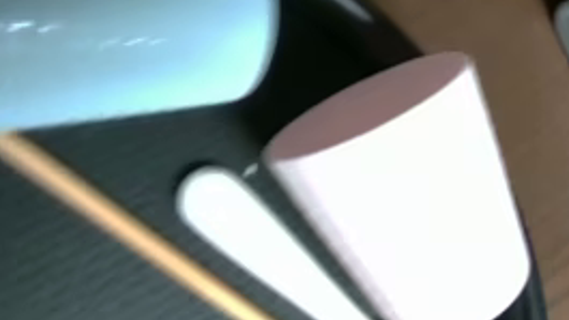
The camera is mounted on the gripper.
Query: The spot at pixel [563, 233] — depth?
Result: 309 mm
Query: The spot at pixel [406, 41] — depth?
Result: 269 mm
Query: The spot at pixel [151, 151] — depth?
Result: 257 mm
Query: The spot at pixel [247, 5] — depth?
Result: 216 mm
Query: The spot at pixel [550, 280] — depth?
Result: 306 mm
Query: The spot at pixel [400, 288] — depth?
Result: 237 mm
